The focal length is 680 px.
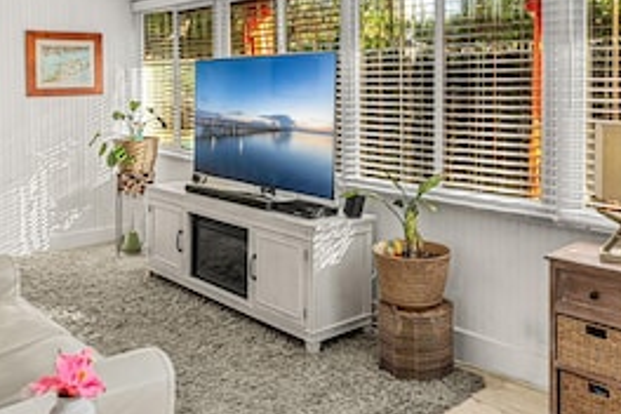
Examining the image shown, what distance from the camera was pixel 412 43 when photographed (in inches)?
153

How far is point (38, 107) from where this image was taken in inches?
223

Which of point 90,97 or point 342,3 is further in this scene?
point 90,97

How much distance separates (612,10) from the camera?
119 inches

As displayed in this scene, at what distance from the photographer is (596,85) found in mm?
3120

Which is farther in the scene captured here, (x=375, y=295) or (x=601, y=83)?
(x=375, y=295)

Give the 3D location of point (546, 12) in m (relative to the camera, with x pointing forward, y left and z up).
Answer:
(3.20, -1.14, 0.95)

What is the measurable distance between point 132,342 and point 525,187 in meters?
2.29

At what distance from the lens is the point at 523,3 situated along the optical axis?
333 cm

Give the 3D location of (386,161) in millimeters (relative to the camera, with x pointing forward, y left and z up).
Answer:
(4167, -464, 302)

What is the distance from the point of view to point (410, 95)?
3.95m

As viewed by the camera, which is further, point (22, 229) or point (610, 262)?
point (22, 229)

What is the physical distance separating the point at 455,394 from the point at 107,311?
7.29 ft

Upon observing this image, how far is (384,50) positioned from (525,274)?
1510 millimetres

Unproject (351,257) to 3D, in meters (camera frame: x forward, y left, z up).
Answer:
(3.98, -0.23, -0.26)

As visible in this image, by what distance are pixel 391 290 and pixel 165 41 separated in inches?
136

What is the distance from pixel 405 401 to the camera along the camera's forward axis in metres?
3.33

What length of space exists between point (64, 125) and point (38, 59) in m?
0.62

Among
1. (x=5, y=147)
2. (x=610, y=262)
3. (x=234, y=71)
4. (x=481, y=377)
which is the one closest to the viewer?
(x=610, y=262)

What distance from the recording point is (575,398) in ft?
9.68

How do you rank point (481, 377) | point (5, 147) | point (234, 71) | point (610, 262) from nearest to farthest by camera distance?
point (610, 262)
point (481, 377)
point (234, 71)
point (5, 147)

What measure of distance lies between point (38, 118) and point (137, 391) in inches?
165

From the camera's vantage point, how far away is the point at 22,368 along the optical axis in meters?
2.47
